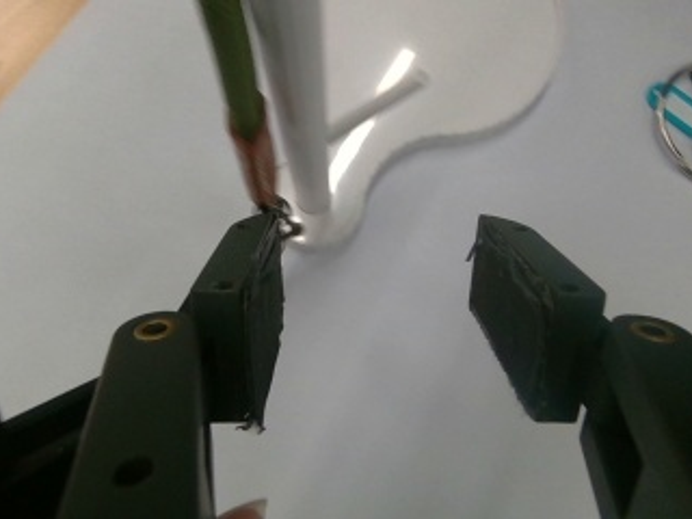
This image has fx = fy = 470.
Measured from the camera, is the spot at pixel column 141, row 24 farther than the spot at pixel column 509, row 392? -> yes
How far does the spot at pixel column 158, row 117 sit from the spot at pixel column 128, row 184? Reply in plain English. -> The direct distance between the spot at pixel column 128, row 184 and the spot at pixel column 158, row 117 works out to 47mm.
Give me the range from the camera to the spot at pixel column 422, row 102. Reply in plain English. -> Along the camera's viewing axis, the spot at pixel column 422, row 102 is 287mm out.
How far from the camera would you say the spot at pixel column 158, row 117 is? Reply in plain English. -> The spot at pixel column 158, row 117 appears at a camera distance of 293mm.
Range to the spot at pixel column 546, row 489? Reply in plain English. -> Seen from the camera, the spot at pixel column 546, row 489 lies at a depth of 254mm.
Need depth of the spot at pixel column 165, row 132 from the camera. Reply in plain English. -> Looking through the camera, the spot at pixel column 165, row 132 is about 291mm away.
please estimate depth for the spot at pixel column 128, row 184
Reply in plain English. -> The distance between the lens and the spot at pixel column 128, row 184 is 284mm.
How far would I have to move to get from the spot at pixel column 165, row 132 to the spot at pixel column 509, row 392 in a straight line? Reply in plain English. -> Measured point to point, the spot at pixel column 165, row 132 and the spot at pixel column 509, row 392 are 257mm apart.
